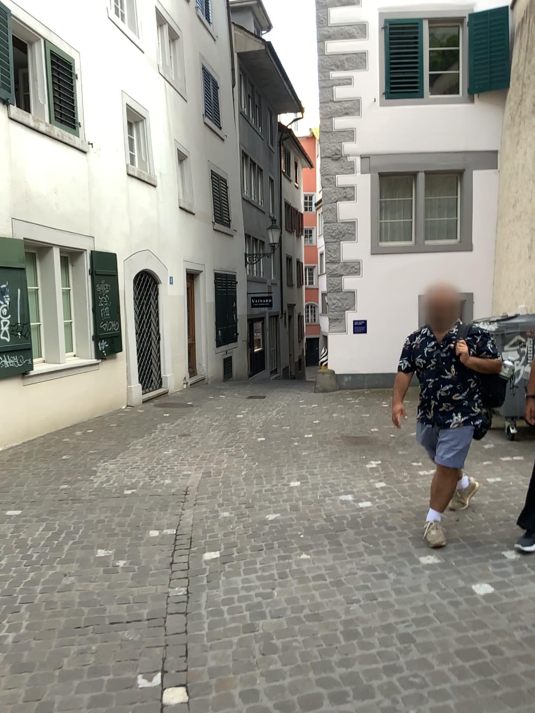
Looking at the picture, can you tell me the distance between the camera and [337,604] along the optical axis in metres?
2.98

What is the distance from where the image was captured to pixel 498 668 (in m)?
2.34

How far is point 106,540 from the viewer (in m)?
4.12

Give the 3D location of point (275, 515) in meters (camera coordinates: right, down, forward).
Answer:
(0.07, 1.24, 4.42)

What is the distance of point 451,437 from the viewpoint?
12.3 feet

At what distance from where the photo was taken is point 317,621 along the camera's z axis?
112 inches

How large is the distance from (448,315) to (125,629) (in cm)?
255

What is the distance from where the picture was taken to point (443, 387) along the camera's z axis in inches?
147

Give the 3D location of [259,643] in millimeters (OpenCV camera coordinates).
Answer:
(-33, 1333, 2680)

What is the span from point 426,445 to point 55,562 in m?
2.46

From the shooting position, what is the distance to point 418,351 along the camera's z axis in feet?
12.6

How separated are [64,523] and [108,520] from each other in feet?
1.07

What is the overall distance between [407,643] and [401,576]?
26.1 inches

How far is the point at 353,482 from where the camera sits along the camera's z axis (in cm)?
497

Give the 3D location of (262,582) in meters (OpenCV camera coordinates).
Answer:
(-0.02, 1.31, 3.33)

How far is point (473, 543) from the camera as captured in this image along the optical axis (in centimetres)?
360

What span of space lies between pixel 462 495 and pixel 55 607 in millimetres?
2762
